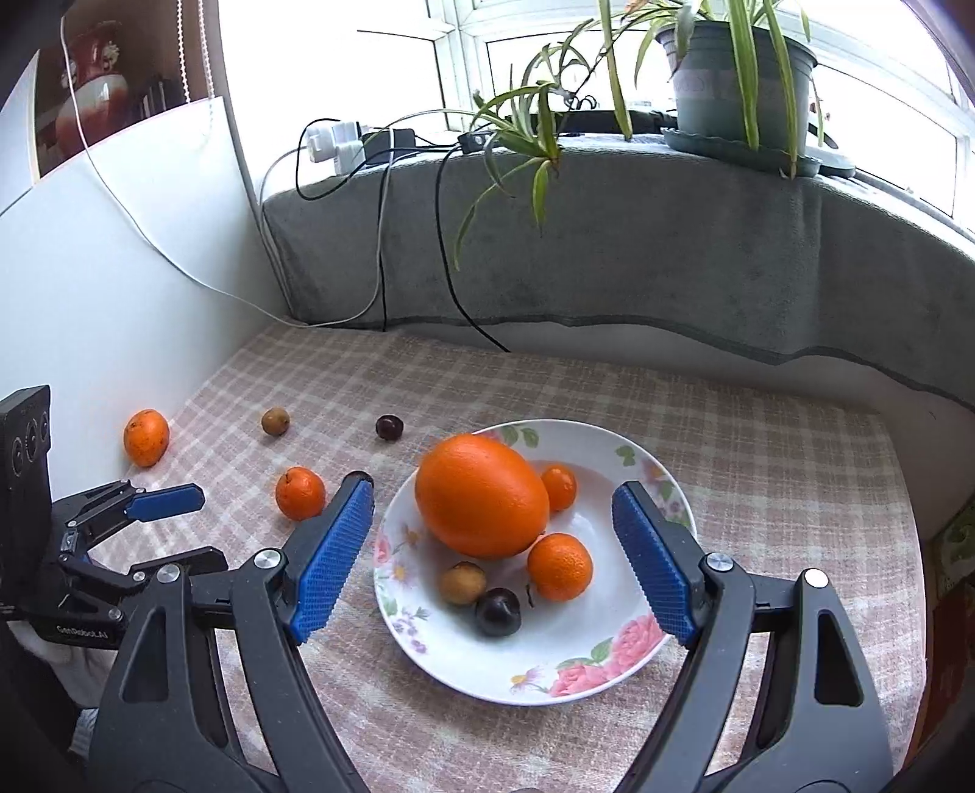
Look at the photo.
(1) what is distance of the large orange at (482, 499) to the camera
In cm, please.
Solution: 17.9 cm
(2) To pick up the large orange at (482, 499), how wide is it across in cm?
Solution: 7.3 cm
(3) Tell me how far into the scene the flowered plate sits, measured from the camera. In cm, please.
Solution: 15.0 cm
